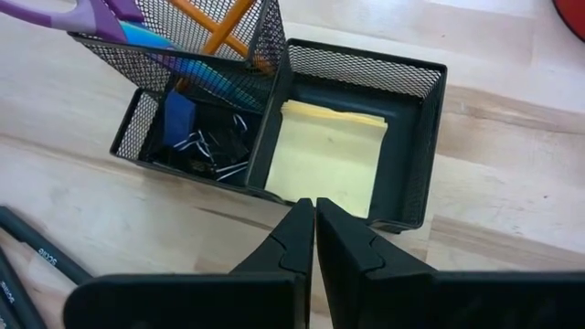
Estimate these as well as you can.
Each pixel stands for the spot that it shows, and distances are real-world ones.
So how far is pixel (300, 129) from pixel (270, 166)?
0.037 m.
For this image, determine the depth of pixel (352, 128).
0.224 m.
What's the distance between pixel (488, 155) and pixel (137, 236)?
0.268 m.
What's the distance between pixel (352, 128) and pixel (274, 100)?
0.065 m.
